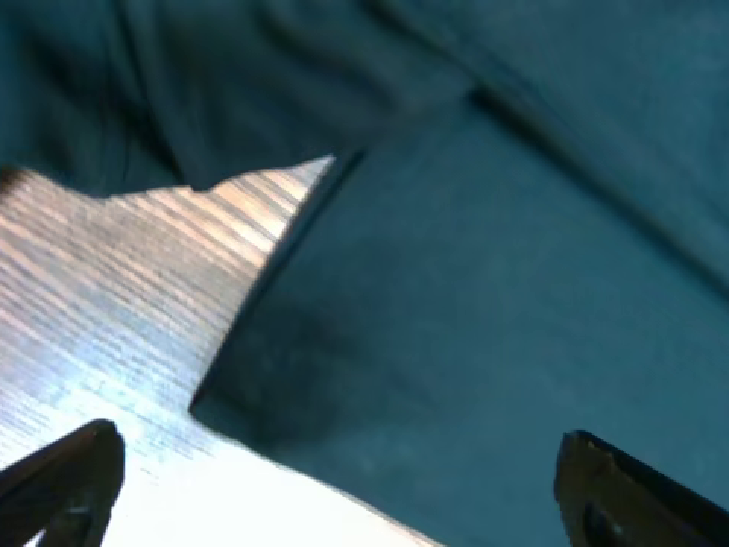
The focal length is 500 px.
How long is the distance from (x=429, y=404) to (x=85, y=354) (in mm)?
130

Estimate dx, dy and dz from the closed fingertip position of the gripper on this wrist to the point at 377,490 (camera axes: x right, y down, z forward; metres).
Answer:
(0.010, 0.054, 0.105)

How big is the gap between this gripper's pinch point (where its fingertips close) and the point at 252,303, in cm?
9.3

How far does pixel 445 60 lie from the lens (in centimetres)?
16.5

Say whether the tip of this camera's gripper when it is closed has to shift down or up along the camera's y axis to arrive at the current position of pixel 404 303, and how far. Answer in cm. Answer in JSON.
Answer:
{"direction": "up", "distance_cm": 2.3}

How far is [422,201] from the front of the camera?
178mm

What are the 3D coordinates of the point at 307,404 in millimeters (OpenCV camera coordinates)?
(-22, 50, 188)

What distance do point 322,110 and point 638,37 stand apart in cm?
11.4

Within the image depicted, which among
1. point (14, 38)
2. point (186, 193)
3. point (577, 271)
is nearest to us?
point (14, 38)

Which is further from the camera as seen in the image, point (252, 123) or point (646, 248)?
point (646, 248)

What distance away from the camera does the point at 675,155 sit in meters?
0.19

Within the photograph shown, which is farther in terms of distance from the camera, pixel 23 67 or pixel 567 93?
pixel 567 93

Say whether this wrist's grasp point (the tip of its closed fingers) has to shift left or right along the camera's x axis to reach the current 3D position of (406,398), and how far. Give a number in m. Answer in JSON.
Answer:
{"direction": "right", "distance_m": 0.021}

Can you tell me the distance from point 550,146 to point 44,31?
0.532 feet

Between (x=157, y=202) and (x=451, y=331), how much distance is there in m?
0.12

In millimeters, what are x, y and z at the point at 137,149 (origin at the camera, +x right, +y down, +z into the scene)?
(-68, -37, 145)

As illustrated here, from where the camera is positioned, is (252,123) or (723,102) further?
(723,102)

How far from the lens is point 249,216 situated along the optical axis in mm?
173

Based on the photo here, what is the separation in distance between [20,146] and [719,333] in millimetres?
263

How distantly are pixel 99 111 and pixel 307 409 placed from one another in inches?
4.86

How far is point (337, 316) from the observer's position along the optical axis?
183 mm

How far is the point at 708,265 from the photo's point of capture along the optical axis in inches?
7.89

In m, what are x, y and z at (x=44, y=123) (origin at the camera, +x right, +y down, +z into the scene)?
(-0.091, -0.043, 0.136)

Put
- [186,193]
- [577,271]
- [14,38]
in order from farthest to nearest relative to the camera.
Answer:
1. [577,271]
2. [186,193]
3. [14,38]

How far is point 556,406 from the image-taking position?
0.20 metres

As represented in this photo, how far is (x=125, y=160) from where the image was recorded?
0.15 meters

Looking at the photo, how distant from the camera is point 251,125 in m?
0.15
